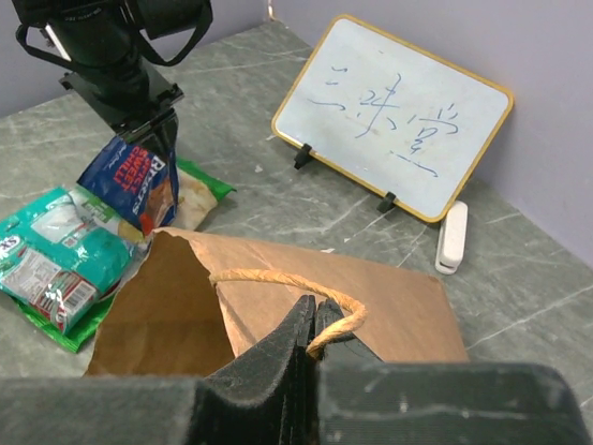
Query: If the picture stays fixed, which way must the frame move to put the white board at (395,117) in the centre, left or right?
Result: right
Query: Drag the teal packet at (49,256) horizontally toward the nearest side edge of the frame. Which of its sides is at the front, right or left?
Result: left
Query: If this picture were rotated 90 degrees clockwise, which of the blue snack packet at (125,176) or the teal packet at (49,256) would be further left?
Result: the teal packet
